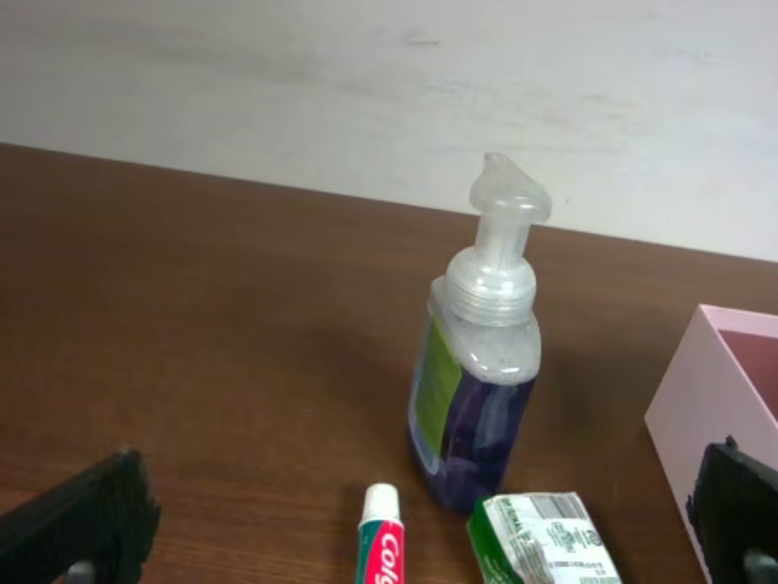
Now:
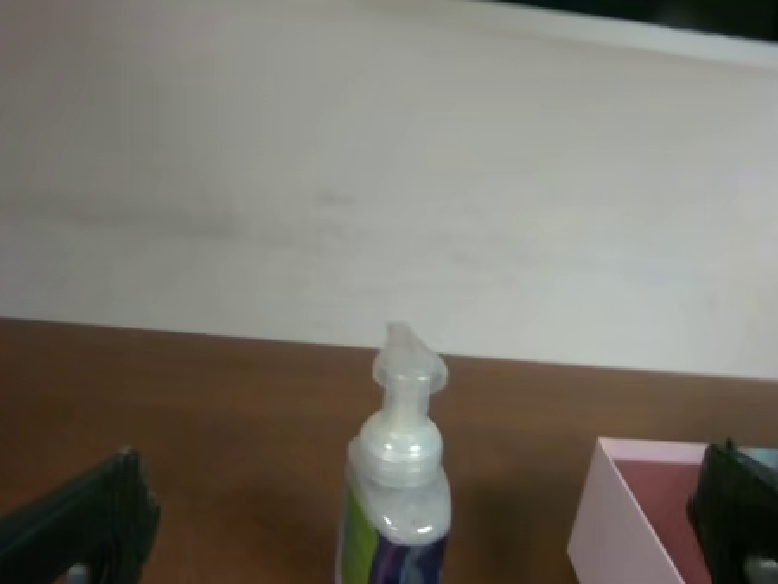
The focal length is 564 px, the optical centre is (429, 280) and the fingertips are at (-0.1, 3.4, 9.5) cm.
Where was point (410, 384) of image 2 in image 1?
[512, 212]
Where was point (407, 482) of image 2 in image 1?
[497, 321]
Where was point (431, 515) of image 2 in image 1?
[520, 357]
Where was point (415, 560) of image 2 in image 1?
[498, 401]
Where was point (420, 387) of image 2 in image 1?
[523, 217]
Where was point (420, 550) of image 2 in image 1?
[505, 391]
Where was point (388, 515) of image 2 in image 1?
[475, 352]
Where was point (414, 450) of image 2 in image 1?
[506, 287]
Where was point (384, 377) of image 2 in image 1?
[481, 204]
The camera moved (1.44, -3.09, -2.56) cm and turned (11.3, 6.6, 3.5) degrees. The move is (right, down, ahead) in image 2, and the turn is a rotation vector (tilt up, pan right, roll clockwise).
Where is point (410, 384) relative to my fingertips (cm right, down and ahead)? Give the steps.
In image 1: (512, 212)
Lens distortion: small
Corrected for the turn = (512, 212) rotated by (-11.3, -6.6, -3.5) degrees = (445, 321)
Shift in y = 321 - 384 = -63 px
Pixels from centre = 321 - 280 = 41 px
Depth = (focal length * move down - pixels from centre * move ahead) / shift = (564 * (-3.09) - 41 * (-2.56)) / (-63) = (-1742.76 - (-104.96)) / (-63) = -1637.8 / (-63) = 26.0 cm
Right of the camera = (x - centre x) * depth / focal length = (410 - 429) * 26.0 / 564 = -0.9 cm
Down from the camera = (y - centre y) * depth / focal length = (384 - 280) * 26.0 / 564 = 4.8 cm
Offset = (right, down, depth) - fingertips = (-0.9, 4.8, 26.0) - (-0.1, 3.4, 9.5) = (-0.8, 1.4, 16.5) cm
Would the fingertips close on that exact spot? no
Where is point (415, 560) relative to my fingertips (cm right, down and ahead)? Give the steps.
In image 1: (498, 401)
Lens distortion: too large to triangulate
Depth by eye ~ 25.9 cm
Right of the camera = (x - centre x) * depth / focal length = (415 - 429) * 25.9 / 564 = -0.6 cm
Down from the camera = (y - centre y) * depth / focal length = (560 - 280) * 25.9 / 564 = 12.9 cm
Offset = (right, down, depth) - fingertips = (-0.6, 12.9, 25.9) - (-0.1, 3.4, 9.5) = (-0.5, 9.5, 16.4) cm
Would the fingertips close on that exact spot? no
